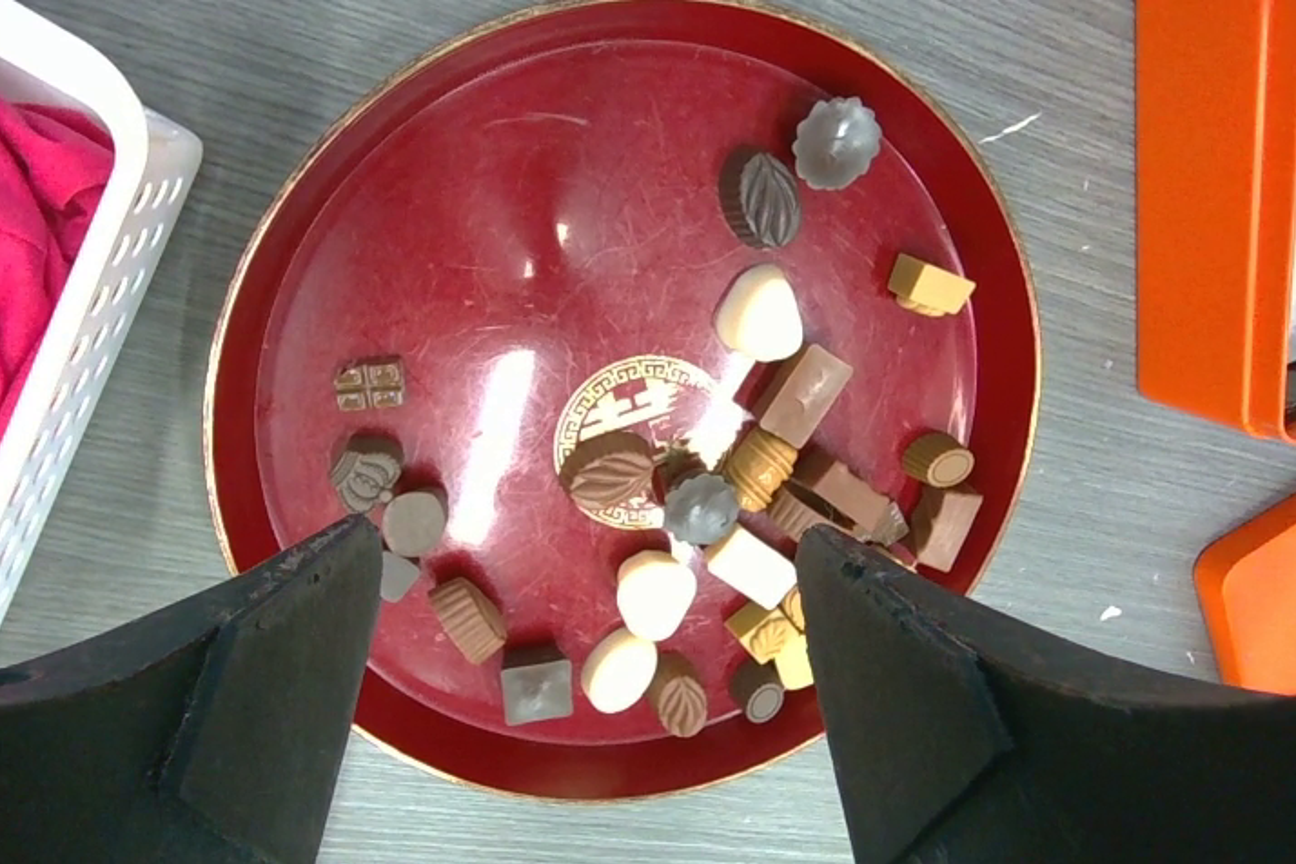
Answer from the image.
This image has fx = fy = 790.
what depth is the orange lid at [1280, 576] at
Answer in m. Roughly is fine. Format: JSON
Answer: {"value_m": 0.39}
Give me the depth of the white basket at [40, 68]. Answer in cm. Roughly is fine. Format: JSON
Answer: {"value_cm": 16}
